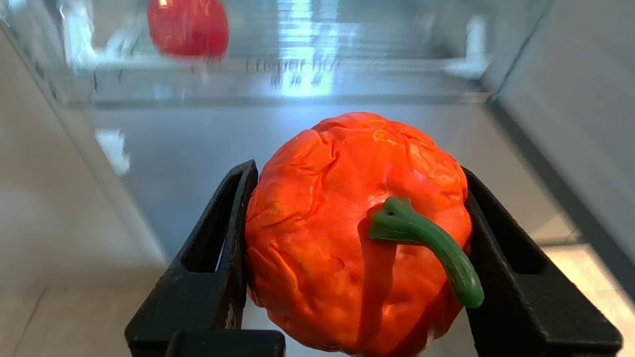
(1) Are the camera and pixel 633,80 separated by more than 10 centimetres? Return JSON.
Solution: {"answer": true}
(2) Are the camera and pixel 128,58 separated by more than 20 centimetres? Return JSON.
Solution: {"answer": true}
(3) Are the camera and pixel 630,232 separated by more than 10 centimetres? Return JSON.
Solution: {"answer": true}
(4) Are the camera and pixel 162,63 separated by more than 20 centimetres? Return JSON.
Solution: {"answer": true}
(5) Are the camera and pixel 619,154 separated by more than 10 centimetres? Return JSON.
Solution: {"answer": true}
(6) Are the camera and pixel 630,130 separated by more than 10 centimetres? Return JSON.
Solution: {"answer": true}
